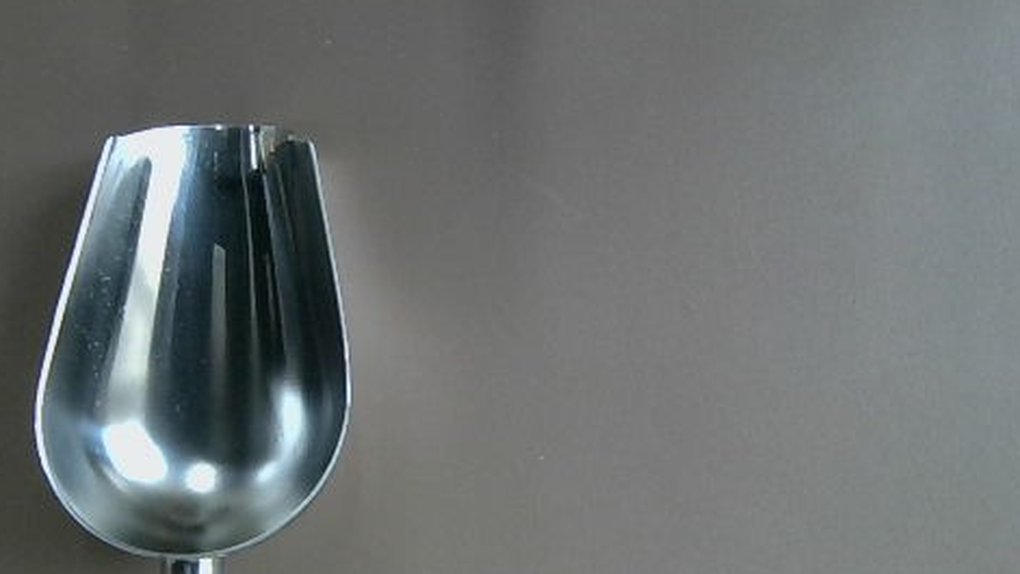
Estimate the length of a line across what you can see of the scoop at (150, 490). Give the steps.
Real span ≈ 7.4 cm
Opposite edges: (43, 465), (286, 523)
Span in the image = √((286 − 43)² + (523 − 465)²) = 250 px
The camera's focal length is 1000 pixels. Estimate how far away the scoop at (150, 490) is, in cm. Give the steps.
Depth = focal length × real span ÷ span in the image = 1000 × 7.4 ÷ 250 = 29.6 cm
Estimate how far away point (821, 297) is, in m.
0.330
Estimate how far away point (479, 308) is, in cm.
33.6
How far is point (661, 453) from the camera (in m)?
0.333
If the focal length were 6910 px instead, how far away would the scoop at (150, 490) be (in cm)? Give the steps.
Depth = focal length × real span ÷ span in the image = 6910 × 7.4 ÷ 250 = 204.5 cm
